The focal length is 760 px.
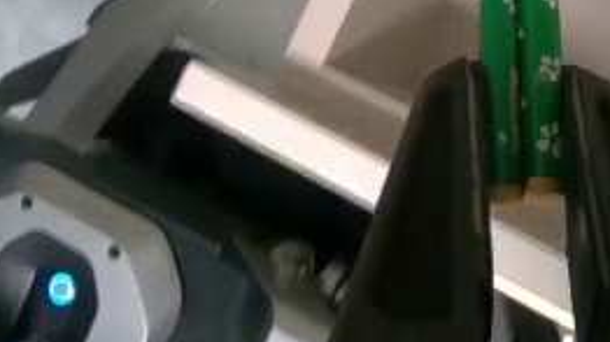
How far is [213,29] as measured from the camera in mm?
664

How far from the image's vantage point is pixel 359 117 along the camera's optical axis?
0.31 meters

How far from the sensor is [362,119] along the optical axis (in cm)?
31.2

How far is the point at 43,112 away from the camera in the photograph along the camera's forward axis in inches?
30.15

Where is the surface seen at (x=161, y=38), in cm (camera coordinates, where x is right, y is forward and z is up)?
(-12.1, 69.7, 11.6)

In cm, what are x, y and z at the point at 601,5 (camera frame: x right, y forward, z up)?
(17.3, 42.0, 9.6)

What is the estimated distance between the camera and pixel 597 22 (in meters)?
0.42

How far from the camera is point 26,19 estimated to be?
1.08 m

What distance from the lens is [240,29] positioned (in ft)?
2.13

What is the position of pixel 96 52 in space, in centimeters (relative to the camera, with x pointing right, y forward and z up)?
(-18.4, 73.9, 10.9)

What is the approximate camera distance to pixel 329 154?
0.28 meters

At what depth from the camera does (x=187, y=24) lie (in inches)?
26.76
